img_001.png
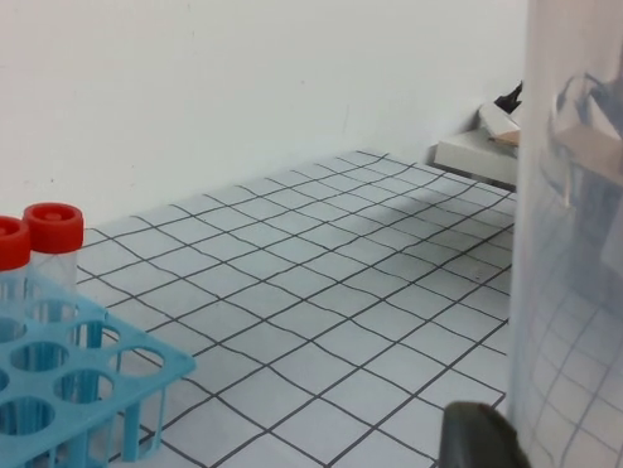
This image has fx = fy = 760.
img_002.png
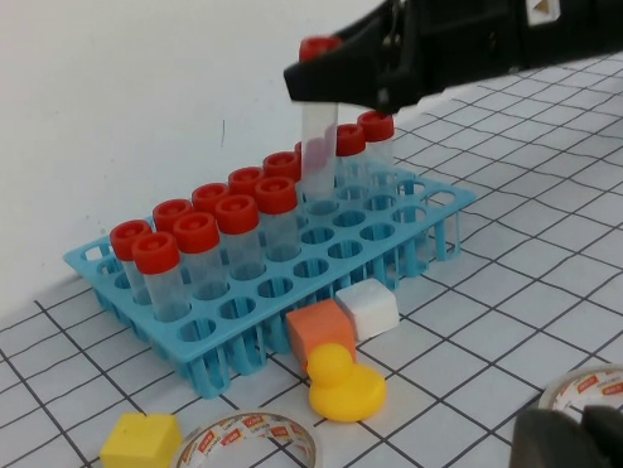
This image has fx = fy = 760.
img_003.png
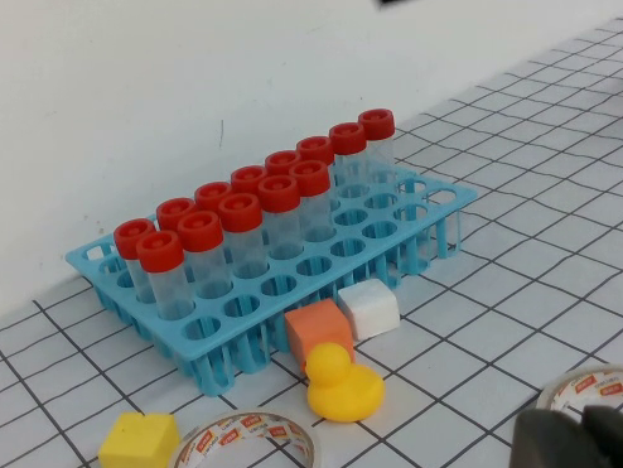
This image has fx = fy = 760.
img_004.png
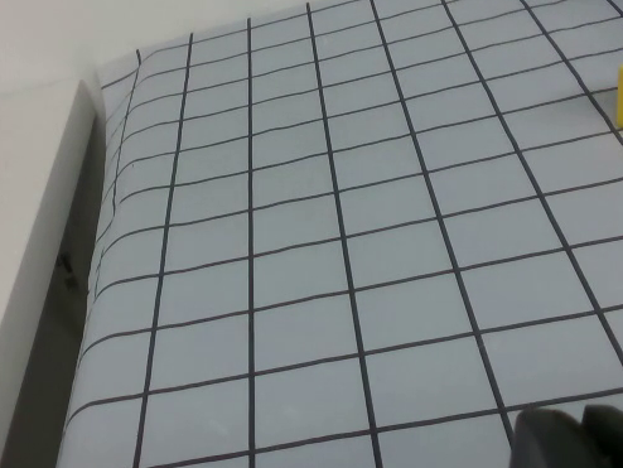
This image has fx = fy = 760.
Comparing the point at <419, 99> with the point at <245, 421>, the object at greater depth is the point at <419, 99>.
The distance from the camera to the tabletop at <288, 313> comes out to 35.0 centimeters.
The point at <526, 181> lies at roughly 38.8 centimeters from the camera.
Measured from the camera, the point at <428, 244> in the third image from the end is 61.7 centimeters away.
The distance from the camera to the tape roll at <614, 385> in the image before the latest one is 46.3 centimeters.
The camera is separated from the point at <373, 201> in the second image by 61.2 centimeters.
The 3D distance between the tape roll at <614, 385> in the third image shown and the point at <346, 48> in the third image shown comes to 44.2 centimeters.
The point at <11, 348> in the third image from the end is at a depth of 59.1 centimeters.
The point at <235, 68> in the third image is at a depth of 69.8 centimeters.
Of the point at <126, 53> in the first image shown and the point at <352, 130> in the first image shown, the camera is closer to the point at <126, 53> in the first image shown.
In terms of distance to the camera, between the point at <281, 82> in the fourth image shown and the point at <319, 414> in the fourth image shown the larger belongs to the point at <281, 82> in the fourth image shown.
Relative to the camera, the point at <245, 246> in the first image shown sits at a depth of 69.1 centimeters.
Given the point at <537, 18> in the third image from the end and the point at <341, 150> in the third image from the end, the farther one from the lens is the point at <341, 150> in the third image from the end.
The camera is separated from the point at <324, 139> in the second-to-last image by 59.2 centimeters.
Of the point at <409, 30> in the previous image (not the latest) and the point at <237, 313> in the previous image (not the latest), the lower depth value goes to the point at <237, 313> in the previous image (not the latest).
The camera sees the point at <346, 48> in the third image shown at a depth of 77.7 centimeters.
